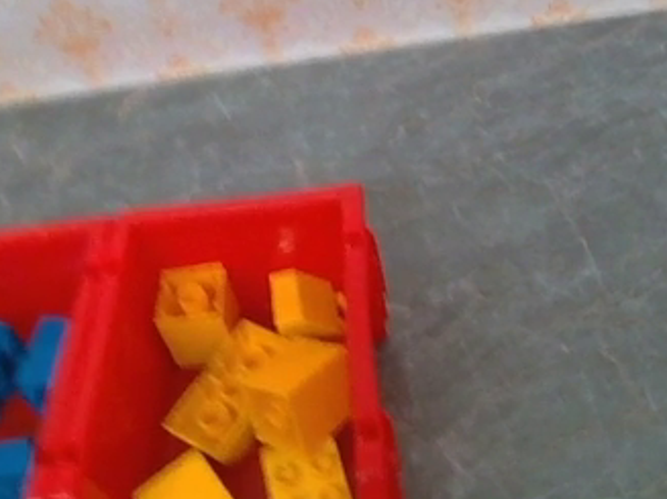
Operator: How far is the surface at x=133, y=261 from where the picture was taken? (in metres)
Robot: 0.373m, roughly.
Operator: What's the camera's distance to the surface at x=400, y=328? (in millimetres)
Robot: The camera is 408mm from the surface at x=400, y=328.
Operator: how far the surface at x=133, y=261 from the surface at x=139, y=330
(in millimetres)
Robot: Somewhere around 32mm.
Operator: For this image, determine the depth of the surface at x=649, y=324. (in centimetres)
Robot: Around 38.6cm.
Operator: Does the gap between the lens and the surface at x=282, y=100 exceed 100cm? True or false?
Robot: False.
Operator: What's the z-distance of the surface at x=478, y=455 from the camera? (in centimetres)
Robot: Looks like 36.2cm.
